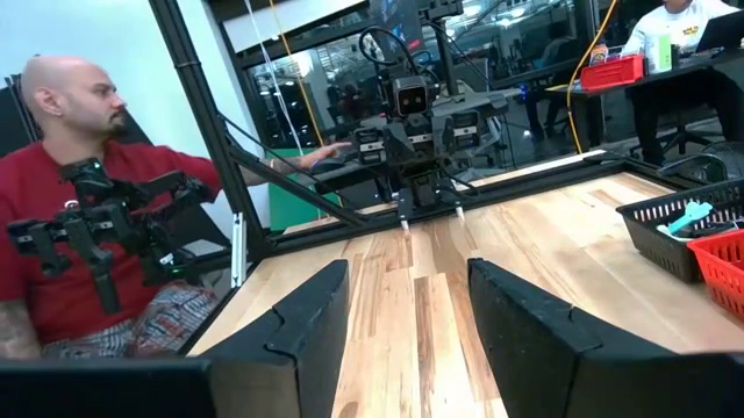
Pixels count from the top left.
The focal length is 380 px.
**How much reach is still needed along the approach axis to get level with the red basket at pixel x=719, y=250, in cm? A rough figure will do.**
~20cm

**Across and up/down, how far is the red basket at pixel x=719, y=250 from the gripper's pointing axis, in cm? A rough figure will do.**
right 29cm, down 9cm

